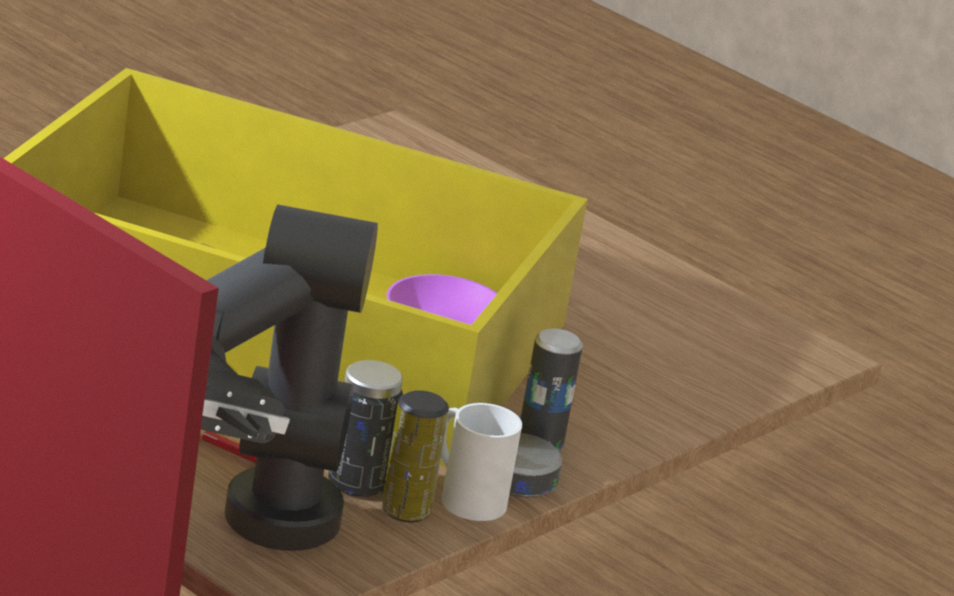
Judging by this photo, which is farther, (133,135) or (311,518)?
(133,135)

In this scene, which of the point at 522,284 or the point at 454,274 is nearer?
the point at 522,284

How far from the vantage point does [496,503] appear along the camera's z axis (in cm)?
306.2

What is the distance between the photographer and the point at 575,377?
3.18 m

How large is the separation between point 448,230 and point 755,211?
2.58 metres

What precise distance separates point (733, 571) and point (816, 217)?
4.801 ft

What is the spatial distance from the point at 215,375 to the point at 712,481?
2396 mm

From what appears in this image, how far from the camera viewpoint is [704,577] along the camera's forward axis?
4675 mm

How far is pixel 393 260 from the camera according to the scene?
3.52 metres

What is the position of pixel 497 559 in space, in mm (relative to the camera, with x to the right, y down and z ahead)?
(33, 418, 4627)

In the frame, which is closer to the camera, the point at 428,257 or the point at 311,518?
the point at 311,518

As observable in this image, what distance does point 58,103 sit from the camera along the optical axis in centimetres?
593.0

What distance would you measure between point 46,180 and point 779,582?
5.749 ft

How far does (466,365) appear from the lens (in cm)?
309.5

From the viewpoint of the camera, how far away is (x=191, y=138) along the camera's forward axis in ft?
11.65

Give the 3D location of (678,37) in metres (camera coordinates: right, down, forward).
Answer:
(0.470, -0.607, 6.766)

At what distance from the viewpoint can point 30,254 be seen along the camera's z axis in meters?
2.66
